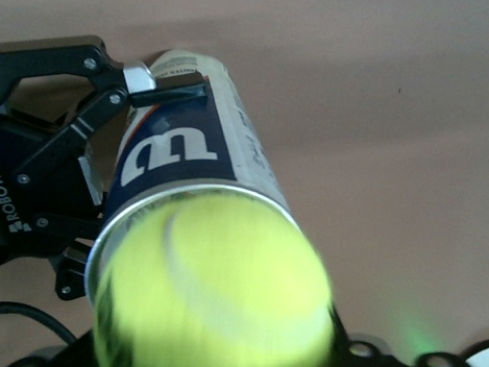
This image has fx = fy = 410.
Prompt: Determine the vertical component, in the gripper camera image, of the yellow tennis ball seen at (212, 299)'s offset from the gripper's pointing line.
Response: 3.2cm up.

